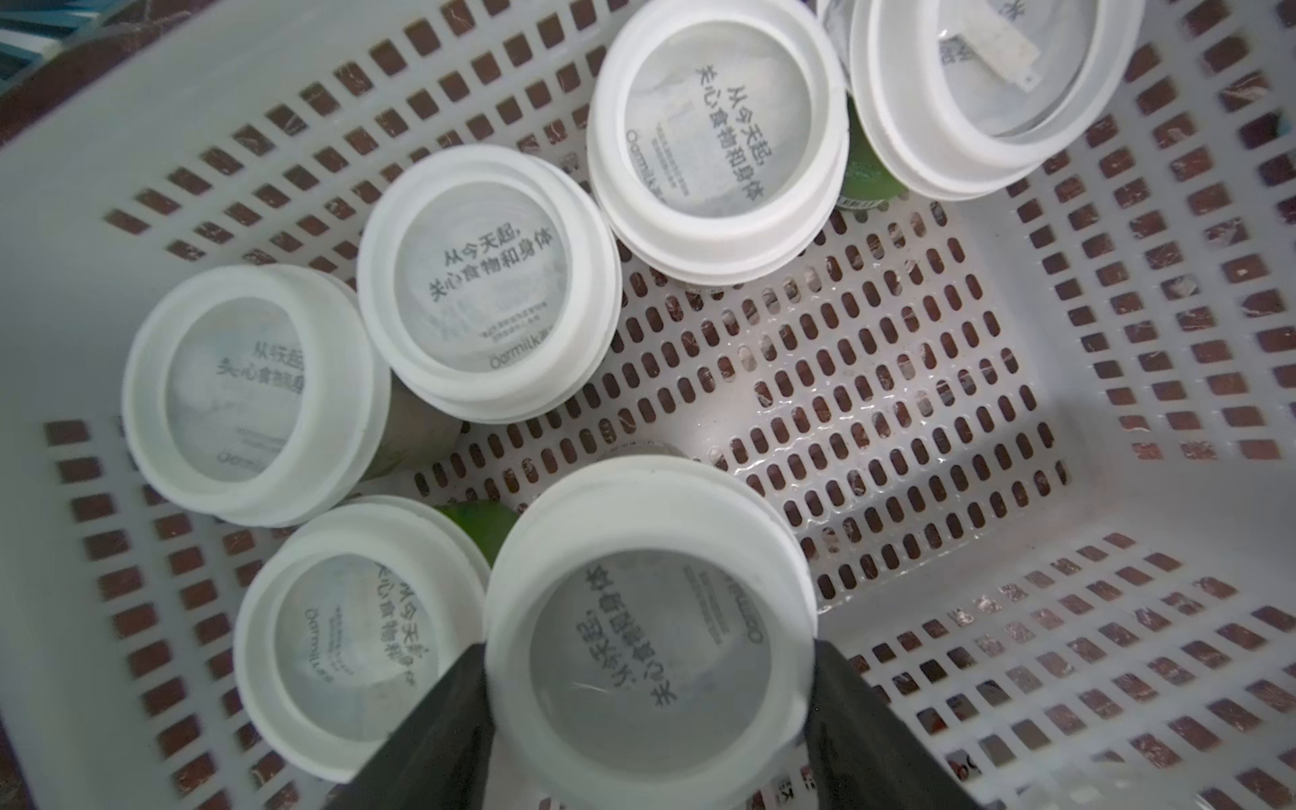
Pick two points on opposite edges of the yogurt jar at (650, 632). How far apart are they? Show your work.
True size ≈ 6.1 cm
Edges: (486, 632), (817, 632)
Apparent size = 817 − 486 = 331 px
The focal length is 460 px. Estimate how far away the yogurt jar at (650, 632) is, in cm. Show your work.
Depth = focal length × true size / apparent size = 460 × 6.1 / 331 = 8.5 cm
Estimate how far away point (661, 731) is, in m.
0.091
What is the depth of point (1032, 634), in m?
0.153
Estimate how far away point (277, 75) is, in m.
0.112
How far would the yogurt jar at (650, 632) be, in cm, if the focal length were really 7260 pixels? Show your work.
Depth = focal length × true size / apparent size = 7260 × 6.1 / 331 = 133.8 cm
